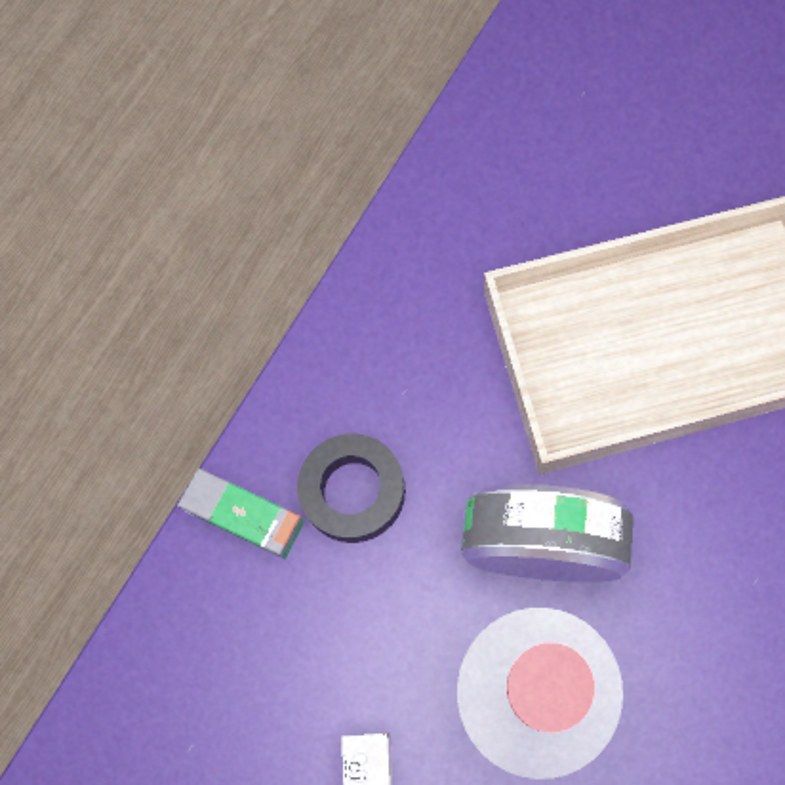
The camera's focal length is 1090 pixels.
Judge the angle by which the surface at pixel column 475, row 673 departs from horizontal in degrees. 63 degrees
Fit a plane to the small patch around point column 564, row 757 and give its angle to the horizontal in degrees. 63 degrees
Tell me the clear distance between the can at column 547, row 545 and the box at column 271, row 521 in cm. 8.9 centimeters
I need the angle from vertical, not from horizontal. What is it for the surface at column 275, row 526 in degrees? 90 degrees
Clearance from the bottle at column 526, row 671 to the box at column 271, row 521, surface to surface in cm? 11.3 centimeters
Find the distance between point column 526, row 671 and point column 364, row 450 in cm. 23.4 centimeters
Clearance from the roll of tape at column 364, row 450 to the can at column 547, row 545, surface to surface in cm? 3.9 centimeters
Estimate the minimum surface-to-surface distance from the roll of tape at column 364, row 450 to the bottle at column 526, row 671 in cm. 8.1 centimeters
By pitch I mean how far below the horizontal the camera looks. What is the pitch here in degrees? 73 degrees
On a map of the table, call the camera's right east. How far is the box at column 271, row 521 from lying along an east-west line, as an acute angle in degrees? 26 degrees
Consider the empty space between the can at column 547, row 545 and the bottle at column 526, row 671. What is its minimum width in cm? 2.9 centimeters
